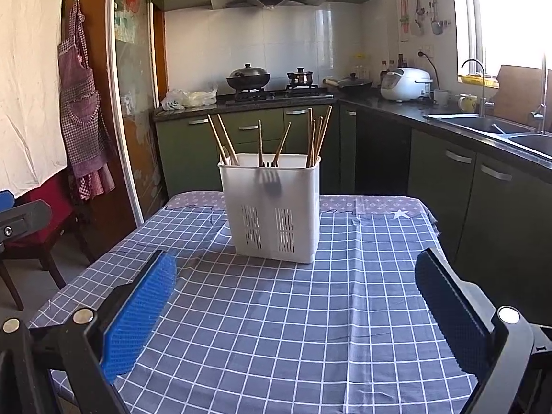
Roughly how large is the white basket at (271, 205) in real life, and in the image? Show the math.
Actual size ~ 13.9 cm
Edges: (226, 208), (319, 208)
Size in pixels = 319 - 226 = 93 px
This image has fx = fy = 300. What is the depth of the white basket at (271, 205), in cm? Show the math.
Depth = focal length * actual size / size in pixels = 300 * 13.9 / 93 = 44.8 cm
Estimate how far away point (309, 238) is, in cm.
41.7
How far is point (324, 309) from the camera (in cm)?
34.1
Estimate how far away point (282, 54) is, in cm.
229.6
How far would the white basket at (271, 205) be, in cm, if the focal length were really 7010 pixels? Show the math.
Depth = focal length * actual size / size in pixels = 7010 * 13.9 / 93 = 1047.7 cm
